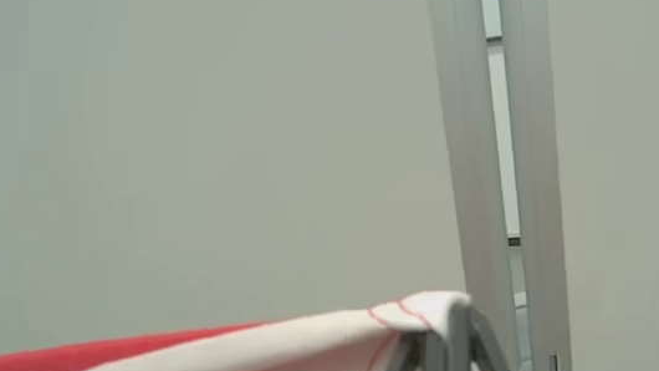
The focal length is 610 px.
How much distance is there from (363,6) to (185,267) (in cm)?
25.9

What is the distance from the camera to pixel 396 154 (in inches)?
18.15

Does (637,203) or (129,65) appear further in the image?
(129,65)

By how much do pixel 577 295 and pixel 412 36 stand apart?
22.4 centimetres

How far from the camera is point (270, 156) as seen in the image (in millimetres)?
493

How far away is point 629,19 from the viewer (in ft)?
1.28

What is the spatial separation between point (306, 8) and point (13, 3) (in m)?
0.25

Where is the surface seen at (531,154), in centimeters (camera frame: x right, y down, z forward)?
(14.4, -2.2, 42.7)

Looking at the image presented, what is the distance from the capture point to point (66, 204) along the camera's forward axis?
565mm

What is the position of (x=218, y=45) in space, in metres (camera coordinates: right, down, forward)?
(-0.080, -0.101, 0.492)

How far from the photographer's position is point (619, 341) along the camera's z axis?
1.398 feet

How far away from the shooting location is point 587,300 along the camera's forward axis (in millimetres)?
430

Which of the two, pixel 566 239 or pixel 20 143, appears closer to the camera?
pixel 566 239

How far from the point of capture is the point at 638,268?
0.41 m

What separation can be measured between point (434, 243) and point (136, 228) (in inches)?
10.12

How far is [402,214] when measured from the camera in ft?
1.53

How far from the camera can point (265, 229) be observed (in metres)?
0.51

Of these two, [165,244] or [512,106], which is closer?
[512,106]

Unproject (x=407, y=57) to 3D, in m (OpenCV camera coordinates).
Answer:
(0.057, -0.089, 0.446)

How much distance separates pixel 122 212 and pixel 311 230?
0.553 ft

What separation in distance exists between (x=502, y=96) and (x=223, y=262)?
264mm
